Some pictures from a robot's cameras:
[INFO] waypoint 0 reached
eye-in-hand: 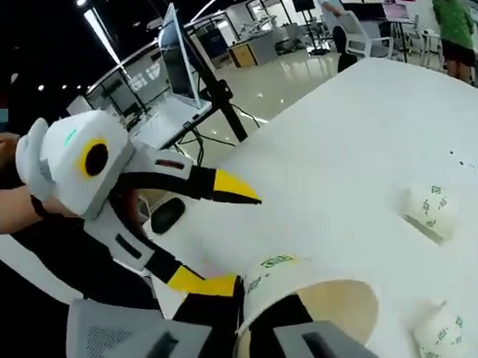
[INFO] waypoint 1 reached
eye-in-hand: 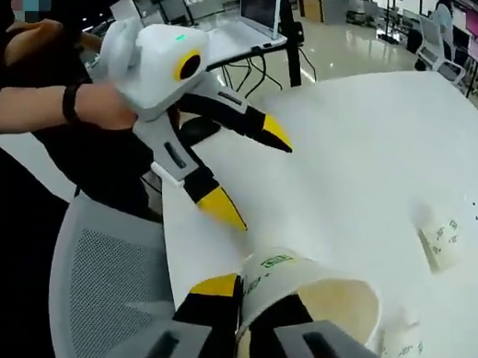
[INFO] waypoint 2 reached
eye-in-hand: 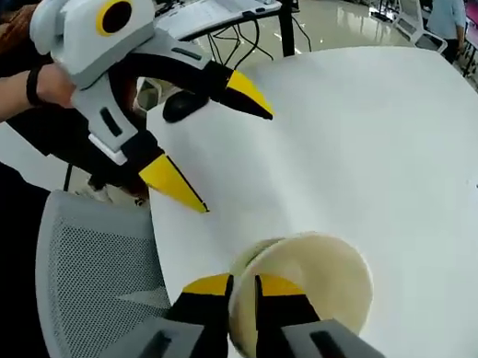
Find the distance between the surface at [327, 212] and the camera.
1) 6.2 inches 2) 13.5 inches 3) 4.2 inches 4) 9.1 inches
4)

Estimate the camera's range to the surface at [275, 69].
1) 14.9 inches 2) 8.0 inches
1)

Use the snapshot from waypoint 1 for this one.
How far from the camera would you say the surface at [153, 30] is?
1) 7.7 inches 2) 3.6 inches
2)

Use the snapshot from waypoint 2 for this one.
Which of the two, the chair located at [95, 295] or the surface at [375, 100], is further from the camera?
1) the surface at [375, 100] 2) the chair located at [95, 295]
1)

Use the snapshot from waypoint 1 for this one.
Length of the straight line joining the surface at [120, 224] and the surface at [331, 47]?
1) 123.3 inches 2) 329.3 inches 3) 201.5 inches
1)

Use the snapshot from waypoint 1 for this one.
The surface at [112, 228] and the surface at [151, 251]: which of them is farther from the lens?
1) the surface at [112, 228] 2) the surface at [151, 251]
2)

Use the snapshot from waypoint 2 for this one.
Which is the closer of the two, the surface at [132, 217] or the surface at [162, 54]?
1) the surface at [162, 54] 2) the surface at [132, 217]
1)

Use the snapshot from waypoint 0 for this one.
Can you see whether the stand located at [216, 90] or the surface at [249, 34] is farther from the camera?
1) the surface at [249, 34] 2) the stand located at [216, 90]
1)

